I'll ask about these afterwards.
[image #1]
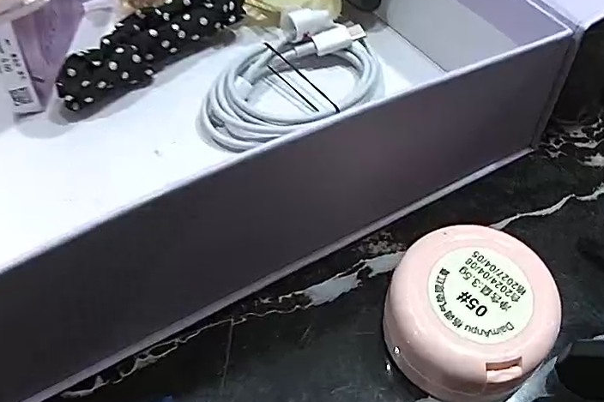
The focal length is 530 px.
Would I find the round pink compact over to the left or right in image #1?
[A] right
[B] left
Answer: [A] right
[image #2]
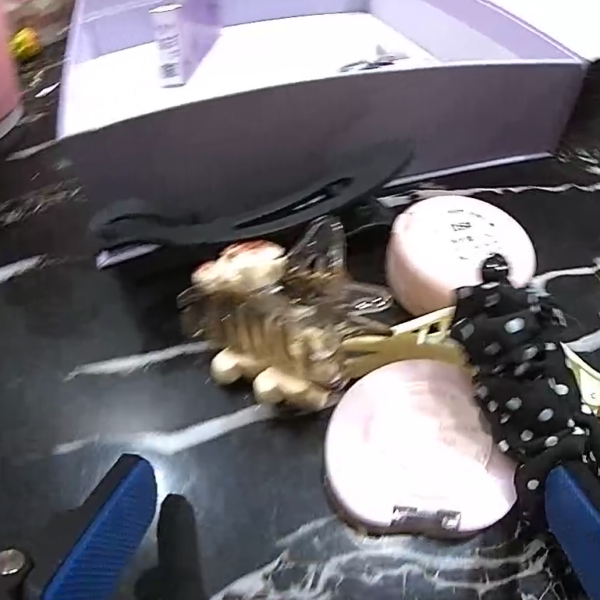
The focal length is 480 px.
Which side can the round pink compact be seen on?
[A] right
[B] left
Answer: [A] right
